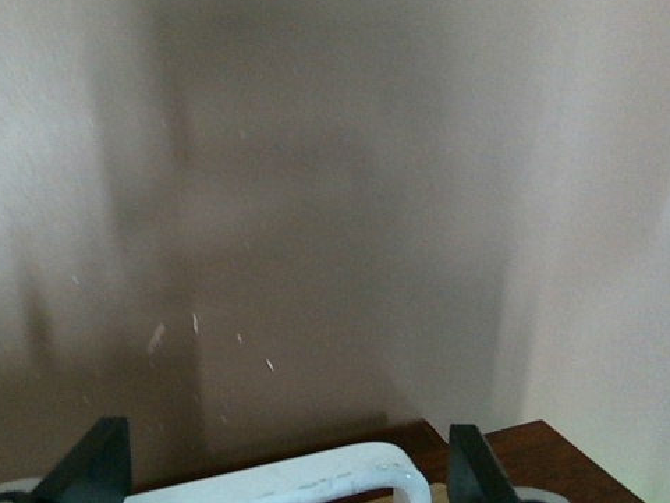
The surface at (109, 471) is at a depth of 12.6 cm.
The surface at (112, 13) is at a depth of 22.7 cm.
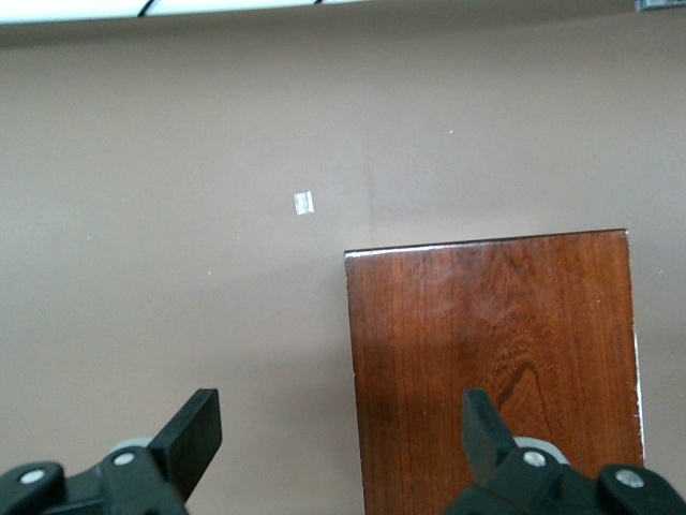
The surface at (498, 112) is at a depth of 58.0 cm.
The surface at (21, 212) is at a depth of 59.7 cm.
